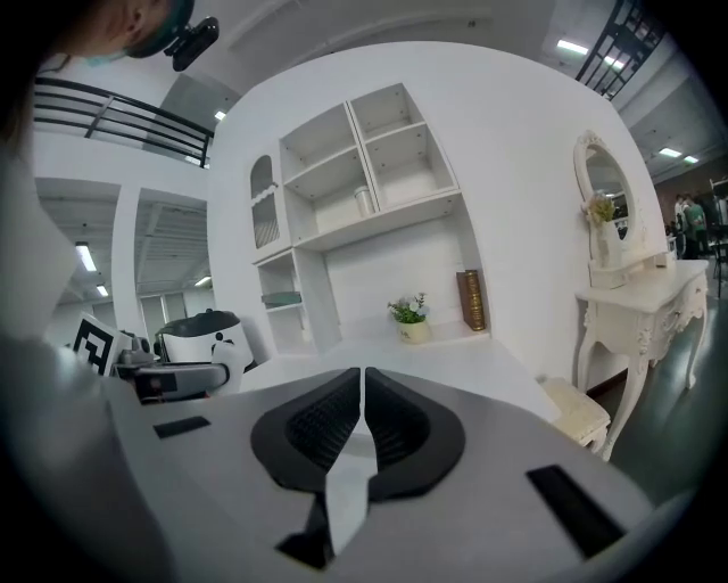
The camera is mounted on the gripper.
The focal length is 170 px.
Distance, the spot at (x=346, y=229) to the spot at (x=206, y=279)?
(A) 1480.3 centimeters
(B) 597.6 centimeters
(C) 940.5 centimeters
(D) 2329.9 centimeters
(B)
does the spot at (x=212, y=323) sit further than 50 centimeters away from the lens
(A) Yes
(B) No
(A)
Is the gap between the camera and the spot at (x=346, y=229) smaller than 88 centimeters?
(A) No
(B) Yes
(B)
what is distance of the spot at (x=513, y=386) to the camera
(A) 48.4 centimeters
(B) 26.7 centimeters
(B)
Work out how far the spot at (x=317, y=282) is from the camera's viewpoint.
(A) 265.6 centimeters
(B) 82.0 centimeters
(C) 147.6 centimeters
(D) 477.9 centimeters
(B)
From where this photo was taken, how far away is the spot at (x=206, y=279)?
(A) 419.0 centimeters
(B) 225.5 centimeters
(A)
